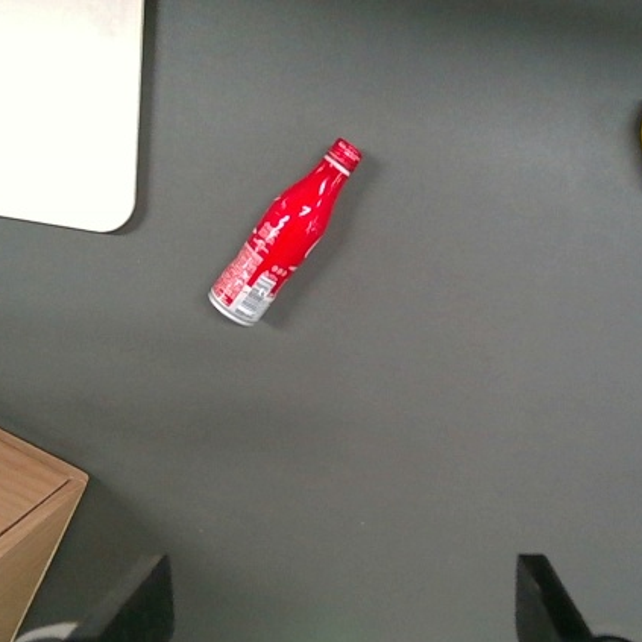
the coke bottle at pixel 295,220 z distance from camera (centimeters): 50.3
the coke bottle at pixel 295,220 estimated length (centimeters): 18.7
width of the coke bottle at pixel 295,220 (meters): 0.049
